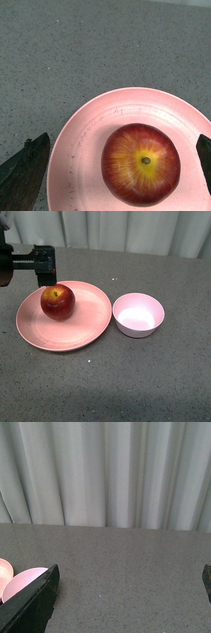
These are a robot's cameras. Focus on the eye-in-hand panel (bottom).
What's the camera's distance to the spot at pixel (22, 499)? around 72.2 cm
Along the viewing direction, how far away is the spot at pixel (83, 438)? around 56.8 cm
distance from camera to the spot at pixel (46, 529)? around 73.2 cm
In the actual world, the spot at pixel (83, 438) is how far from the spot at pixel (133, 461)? around 18.2 cm
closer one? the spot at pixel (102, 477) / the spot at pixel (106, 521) the spot at pixel (102, 477)
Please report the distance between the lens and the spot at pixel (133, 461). around 60.9 cm
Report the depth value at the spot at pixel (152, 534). around 67.6 cm
